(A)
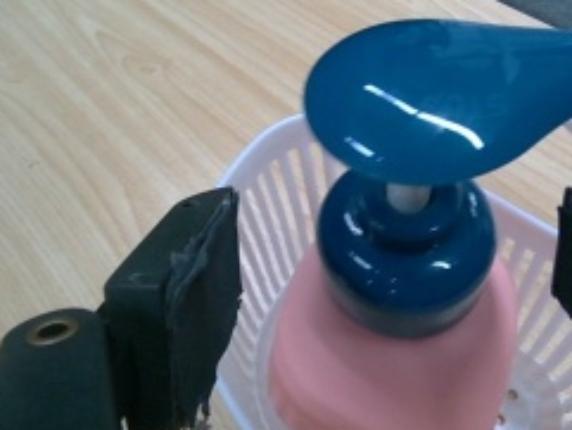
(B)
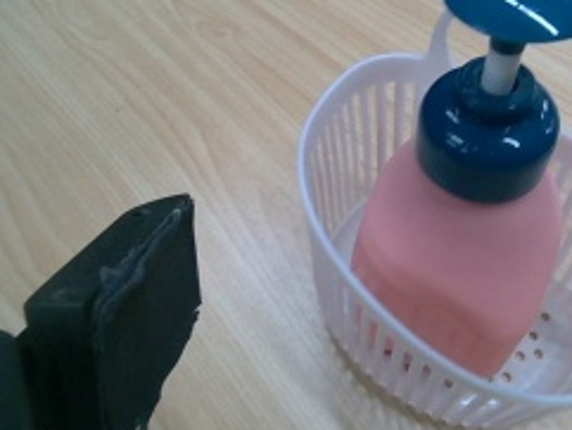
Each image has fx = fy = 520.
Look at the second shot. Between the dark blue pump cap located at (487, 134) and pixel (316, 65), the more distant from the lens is pixel (316, 65).
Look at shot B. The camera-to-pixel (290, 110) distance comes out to 32.1cm.
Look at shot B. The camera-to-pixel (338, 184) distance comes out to 22.9cm.
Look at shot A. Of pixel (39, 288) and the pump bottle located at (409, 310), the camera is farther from pixel (39, 288).
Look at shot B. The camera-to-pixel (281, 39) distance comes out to 36.0cm.
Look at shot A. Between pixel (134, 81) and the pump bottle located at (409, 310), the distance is 28.7cm.
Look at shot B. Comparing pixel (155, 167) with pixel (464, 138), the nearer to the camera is pixel (464, 138).
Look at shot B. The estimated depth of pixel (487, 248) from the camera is 14.3cm.
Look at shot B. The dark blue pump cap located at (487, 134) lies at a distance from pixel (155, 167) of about 22.6cm.
